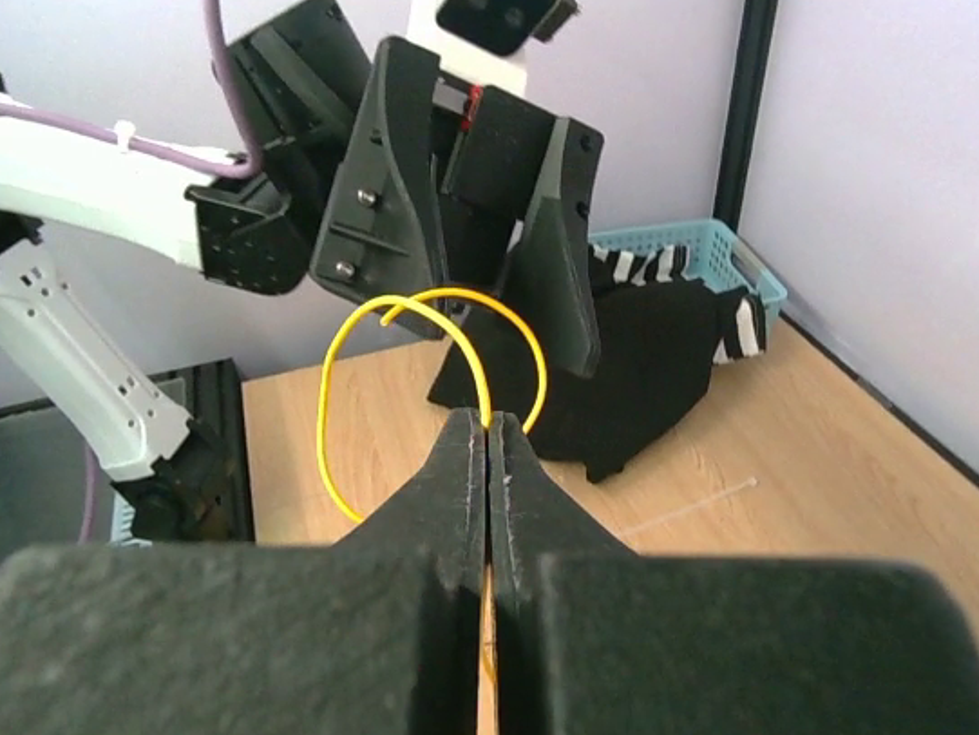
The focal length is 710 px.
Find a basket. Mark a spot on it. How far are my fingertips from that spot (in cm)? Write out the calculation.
Where the fingertips would meet: pixel (481, 429), depth ≈ 14.9 cm
Basket: pixel (724, 265), depth ≈ 100.1 cm
Ahead = object depth - fingertip depth = 100.1 - 14.9 = 85.2 cm
Right of the fingertips ≈ 31.0 cm
Down from the fingertips ≈ -12.7 cm
Straight-line distance = sqrt(ahead^2 + right^2 + down^2) = sqrt(85.2^2 + 31.0^2 + (-12.7)^2) = 91.5 cm
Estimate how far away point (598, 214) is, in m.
1.020
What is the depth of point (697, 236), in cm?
103.4
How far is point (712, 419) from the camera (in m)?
0.813
